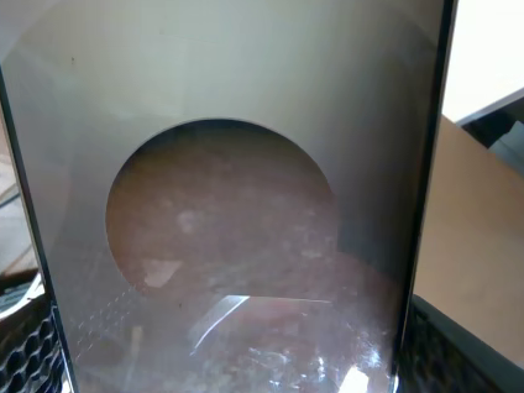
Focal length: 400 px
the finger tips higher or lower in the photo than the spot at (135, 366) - higher
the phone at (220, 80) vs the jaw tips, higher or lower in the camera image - higher
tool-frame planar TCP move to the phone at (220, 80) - 0.001m right, 0.056m up
